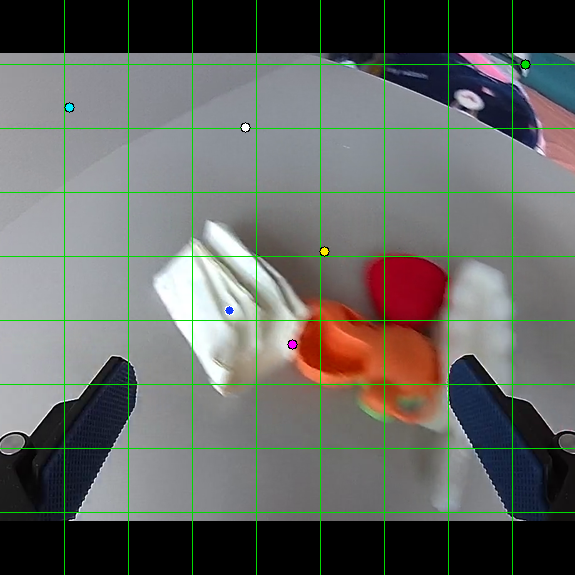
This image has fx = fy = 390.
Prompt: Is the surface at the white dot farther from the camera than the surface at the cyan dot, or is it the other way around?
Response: the surface at the white dot

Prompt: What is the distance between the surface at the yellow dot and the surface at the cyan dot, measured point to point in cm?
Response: around 19.9cm

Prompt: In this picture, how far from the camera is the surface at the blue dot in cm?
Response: around 17.2cm

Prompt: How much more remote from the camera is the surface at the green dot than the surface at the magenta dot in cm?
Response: around 113.6cm

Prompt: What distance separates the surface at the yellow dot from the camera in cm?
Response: around 23.2cm

